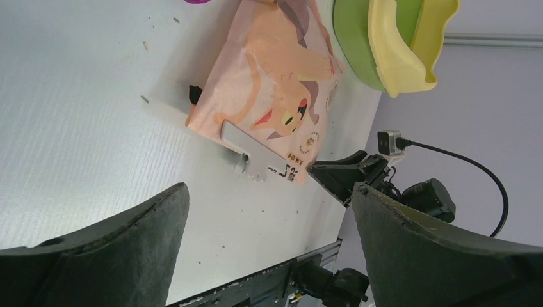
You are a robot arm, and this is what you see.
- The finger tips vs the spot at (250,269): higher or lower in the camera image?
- higher
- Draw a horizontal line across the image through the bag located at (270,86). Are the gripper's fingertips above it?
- no
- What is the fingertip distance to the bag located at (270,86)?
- 17.4 cm
